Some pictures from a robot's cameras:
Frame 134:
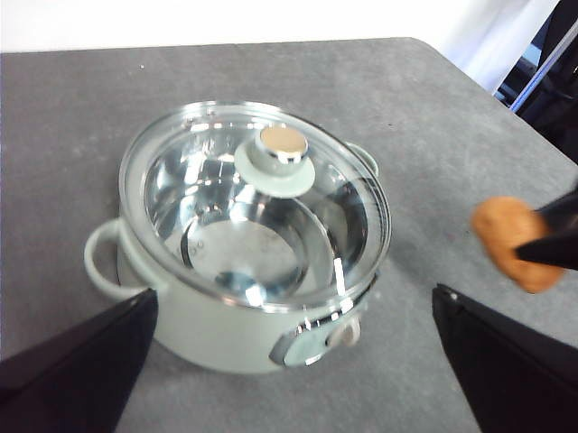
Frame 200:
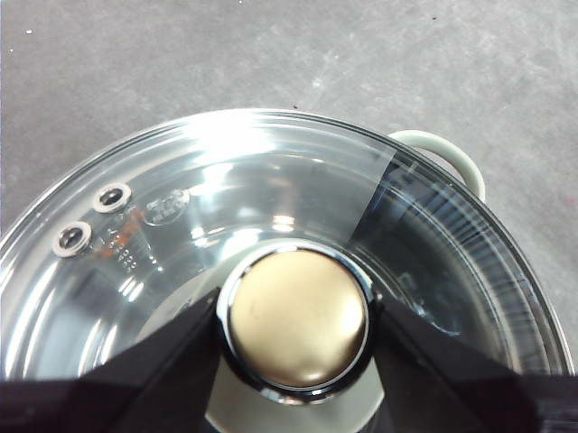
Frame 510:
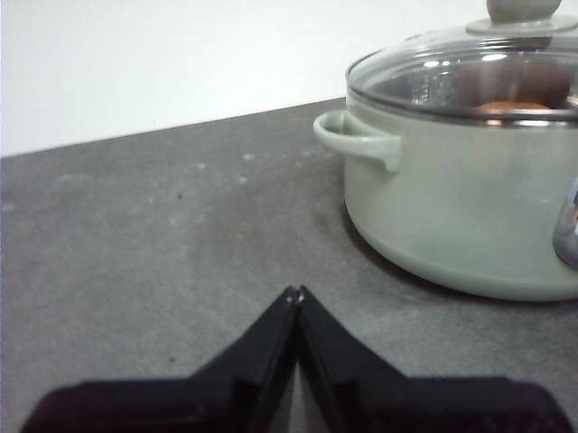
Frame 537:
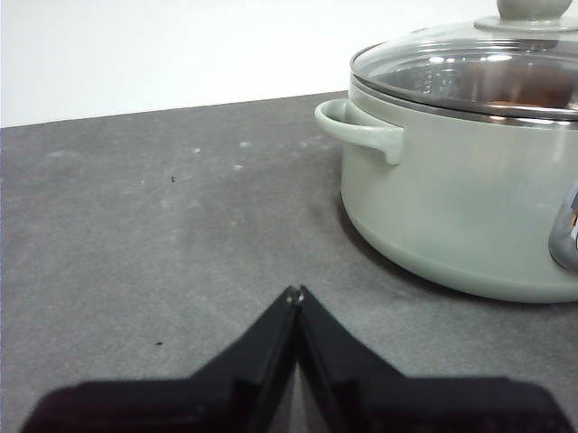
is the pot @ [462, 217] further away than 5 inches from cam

Yep.

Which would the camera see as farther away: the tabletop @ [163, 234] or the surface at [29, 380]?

The tabletop @ [163, 234].

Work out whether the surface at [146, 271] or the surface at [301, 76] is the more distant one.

The surface at [301, 76].

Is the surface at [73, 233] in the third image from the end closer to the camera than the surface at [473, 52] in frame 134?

Yep.

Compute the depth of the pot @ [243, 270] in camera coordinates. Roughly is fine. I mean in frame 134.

18 inches.

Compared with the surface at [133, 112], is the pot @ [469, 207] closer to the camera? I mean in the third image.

Yep.

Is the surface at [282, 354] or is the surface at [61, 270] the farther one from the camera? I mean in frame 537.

The surface at [61, 270].

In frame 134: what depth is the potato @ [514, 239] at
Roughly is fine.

12 inches.

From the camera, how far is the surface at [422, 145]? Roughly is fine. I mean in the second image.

10 inches.

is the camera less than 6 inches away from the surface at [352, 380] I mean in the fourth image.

Yep.

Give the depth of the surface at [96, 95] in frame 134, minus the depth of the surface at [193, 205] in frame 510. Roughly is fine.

5 inches.

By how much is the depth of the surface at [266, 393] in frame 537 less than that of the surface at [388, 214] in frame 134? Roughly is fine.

13 inches.

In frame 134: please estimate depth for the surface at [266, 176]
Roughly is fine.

13 inches.

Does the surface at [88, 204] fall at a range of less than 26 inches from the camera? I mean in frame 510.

Yep.

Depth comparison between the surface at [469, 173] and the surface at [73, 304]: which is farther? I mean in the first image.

The surface at [469, 173].

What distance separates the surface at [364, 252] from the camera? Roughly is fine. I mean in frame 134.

14 inches.

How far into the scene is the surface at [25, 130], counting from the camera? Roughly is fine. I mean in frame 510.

26 inches.

